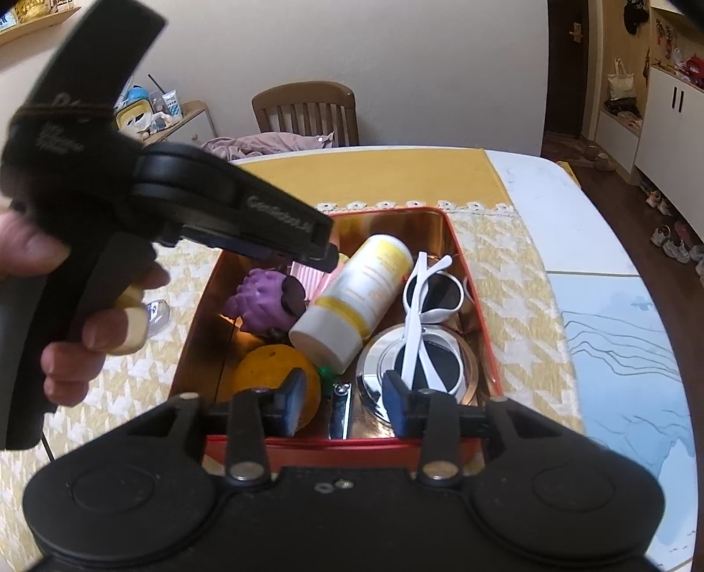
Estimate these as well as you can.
the surface at (483,296) observed depth: 0.26 meters.
camera range to the surface at (349,238): 0.28 meters.
farther item, the surface at (600,220) vs the surface at (319,368): The surface at (600,220).
